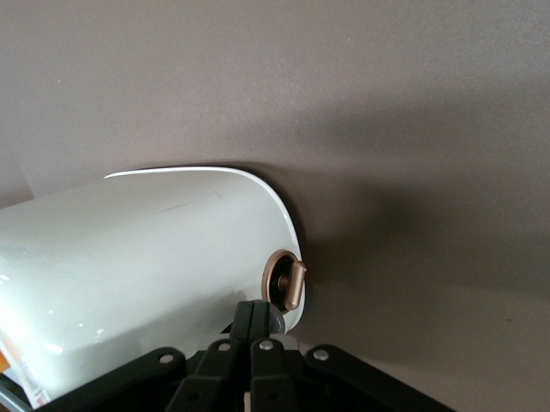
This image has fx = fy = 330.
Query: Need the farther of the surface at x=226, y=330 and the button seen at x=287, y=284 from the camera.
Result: button seen at x=287, y=284
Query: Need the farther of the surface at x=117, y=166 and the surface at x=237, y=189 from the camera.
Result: surface at x=117, y=166
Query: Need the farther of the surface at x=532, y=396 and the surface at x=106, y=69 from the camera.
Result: surface at x=106, y=69
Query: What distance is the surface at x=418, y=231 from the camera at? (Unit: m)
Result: 0.190
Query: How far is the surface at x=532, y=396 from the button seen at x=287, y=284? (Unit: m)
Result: 0.151
